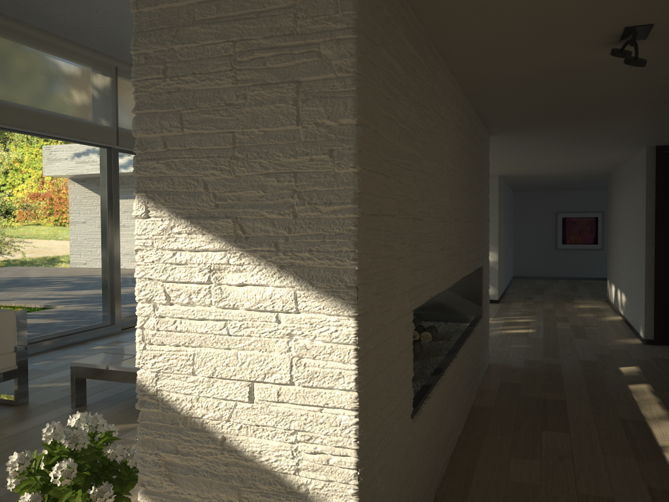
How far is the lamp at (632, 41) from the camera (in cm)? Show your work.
Endpoints: (643, 24), (635, 66)
True span ~ 17.3 cm
Apparent span = sqrt((643 - 635)**2 + (66 - 24)**2) = 43 px
Focal length ~ 580 px
Depth = focal length * true span / apparent span = 580 * 17.3 / 43 = 233.3 cm
